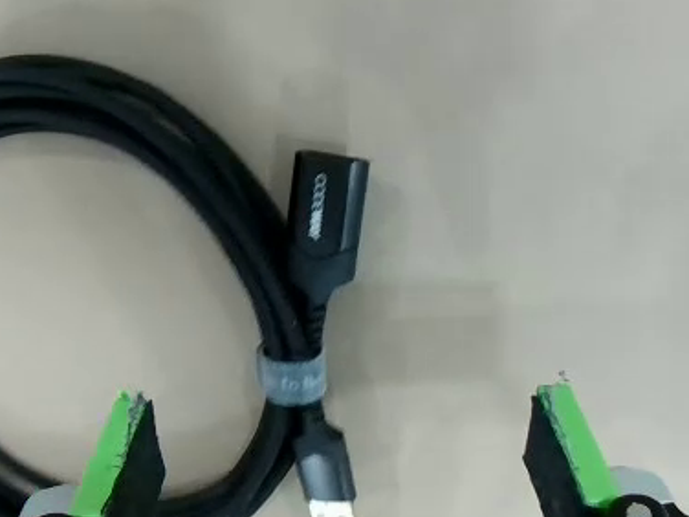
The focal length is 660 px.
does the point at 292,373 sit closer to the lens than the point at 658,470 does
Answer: yes
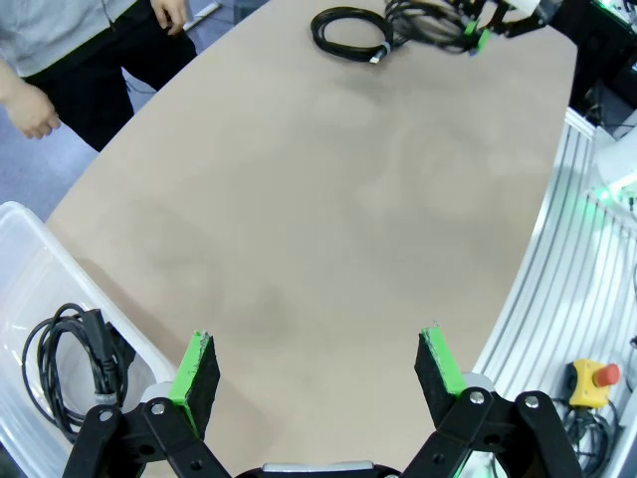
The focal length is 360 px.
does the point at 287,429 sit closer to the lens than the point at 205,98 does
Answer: yes
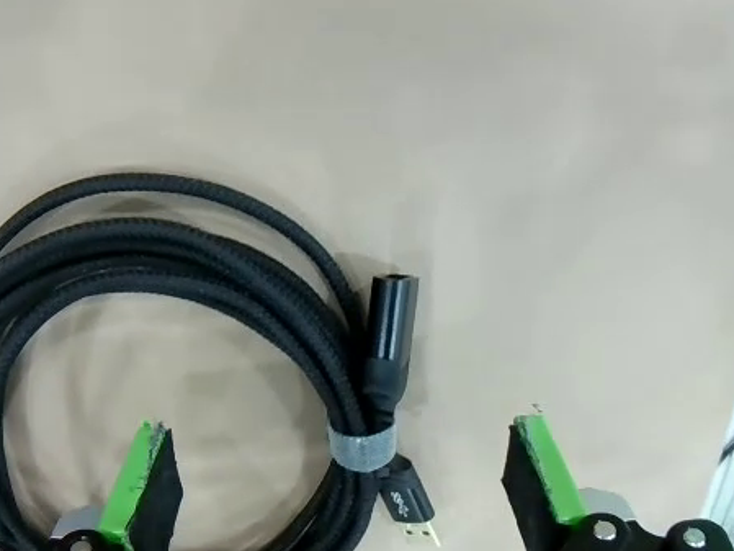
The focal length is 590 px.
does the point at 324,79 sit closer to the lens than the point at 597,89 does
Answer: yes
